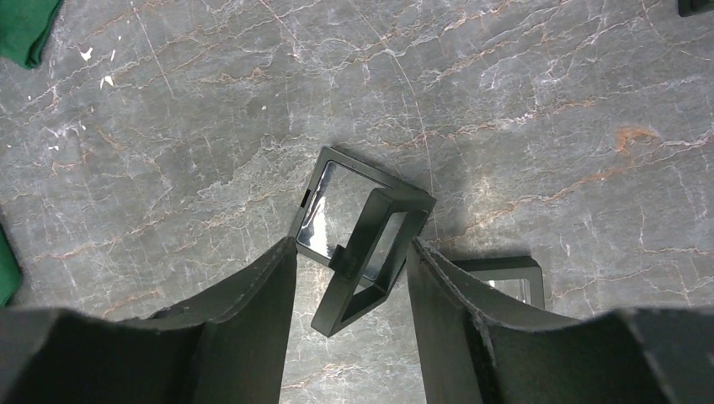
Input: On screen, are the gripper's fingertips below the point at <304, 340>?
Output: no
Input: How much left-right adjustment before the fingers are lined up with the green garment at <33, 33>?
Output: left 9.0 in
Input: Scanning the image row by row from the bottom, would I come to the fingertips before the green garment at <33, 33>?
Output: yes
